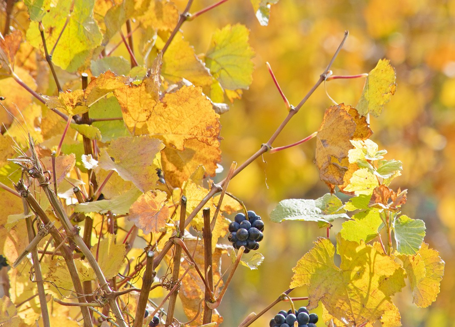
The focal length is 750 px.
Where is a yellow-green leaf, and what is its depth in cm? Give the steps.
Location: (424, 274)
Opposite edges: (422, 242), (425, 307)
Span in pixels = sqrt((425 - 422)^2 + (307 - 242)^2) = 65 px
Physical span ≈ 8.2 cm
Distance = focal length * physical span / span in pixels = 750 * 8.2 / 65 = 94.6 cm
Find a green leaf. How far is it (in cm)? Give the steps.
Location: (309, 210)
Opposite edges: (270, 213), (344, 210)
Span in pixels = sqrt((344 - 270)^2 + (213 - 210)^2) = 74 px
Physical span ≈ 9.7 cm
Distance = focal length * physical span / span in pixels = 750 * 9.7 / 74 = 98.3 cm
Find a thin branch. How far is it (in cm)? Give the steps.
Location: (49, 57)
Opposite edges: (39, 23), (59, 91)
Span in pixels = sqrt((59 - 39)^2 + (91 - 23)^2) = 71 px
Physical span ≈ 9.7 cm
Distance = focal length * physical span / span in pixels = 750 * 9.7 / 71 = 102.5 cm
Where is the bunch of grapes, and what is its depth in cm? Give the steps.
Location: (246, 231)
Opposite edges: (244, 252), (252, 211)
Span in pixels = sqrt((252 - 244)^2 + (252 - 211)^2) = 42 px
Physical span ≈ 5.7 cm
Distance = focal length * physical span / span in pixels = 750 * 5.7 / 42 = 101.8 cm
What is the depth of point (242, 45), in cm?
122.8
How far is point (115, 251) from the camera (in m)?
0.93
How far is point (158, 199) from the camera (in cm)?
89.5
